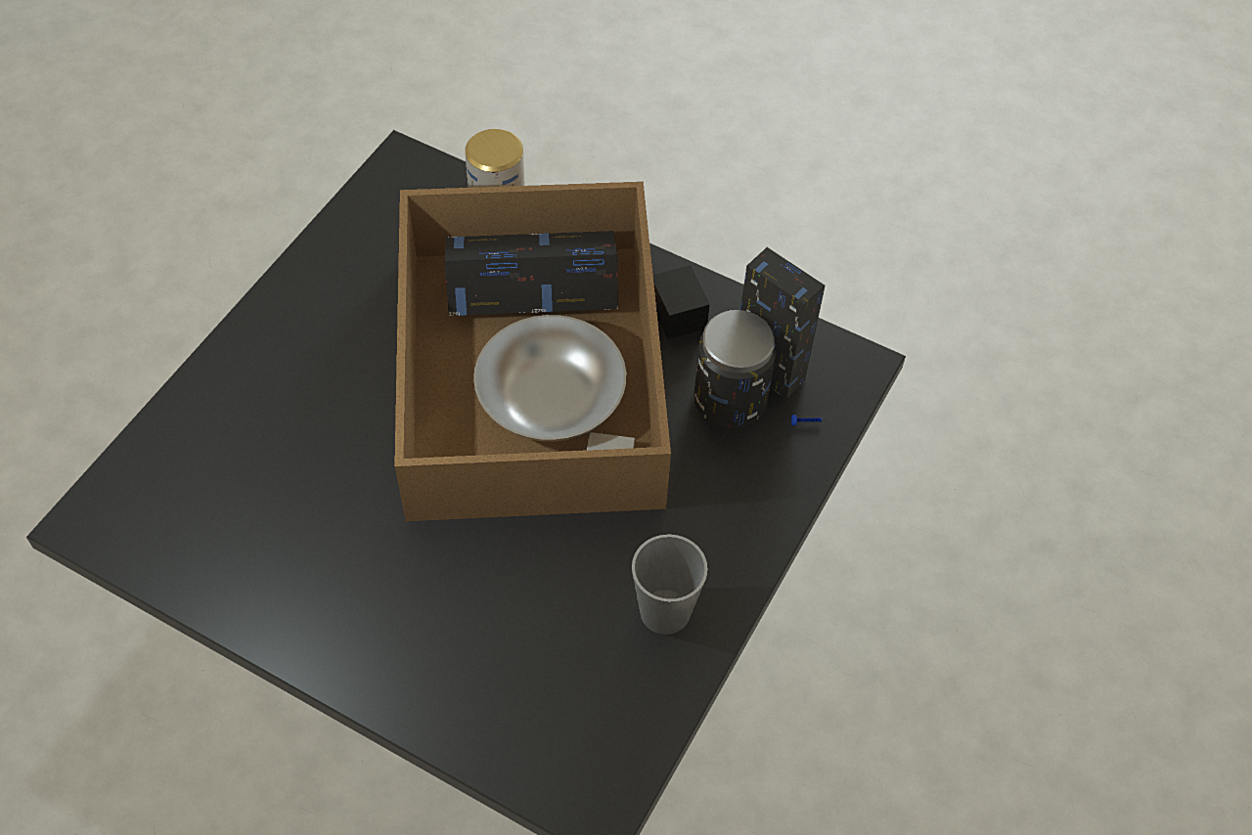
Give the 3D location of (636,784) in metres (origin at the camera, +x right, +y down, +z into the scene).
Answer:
(0.011, 0.381, 1.551)

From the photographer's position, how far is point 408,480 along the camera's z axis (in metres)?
1.644

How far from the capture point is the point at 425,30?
11.260 ft

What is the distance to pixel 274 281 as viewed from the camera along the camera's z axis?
1908 mm

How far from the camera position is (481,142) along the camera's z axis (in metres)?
1.900

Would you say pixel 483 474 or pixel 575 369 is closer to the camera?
pixel 483 474

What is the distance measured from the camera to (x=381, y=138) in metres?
3.242

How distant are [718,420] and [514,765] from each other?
48.0 cm

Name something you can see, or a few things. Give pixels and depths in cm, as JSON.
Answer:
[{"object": "jar", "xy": [735, 369], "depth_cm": 169.7}, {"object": "box", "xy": [784, 314], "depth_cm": 170.9}]

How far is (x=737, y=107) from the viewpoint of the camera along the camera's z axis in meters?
3.320

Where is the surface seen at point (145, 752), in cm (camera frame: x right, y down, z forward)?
(-79.2, 55.2, 246.5)

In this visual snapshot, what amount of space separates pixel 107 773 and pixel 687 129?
1769 millimetres

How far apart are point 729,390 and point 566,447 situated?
206 mm

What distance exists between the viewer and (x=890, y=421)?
2.862 m

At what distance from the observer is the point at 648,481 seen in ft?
5.517

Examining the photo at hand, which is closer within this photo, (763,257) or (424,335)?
(763,257)

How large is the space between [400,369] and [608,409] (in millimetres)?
252

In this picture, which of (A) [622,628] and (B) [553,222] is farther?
(B) [553,222]
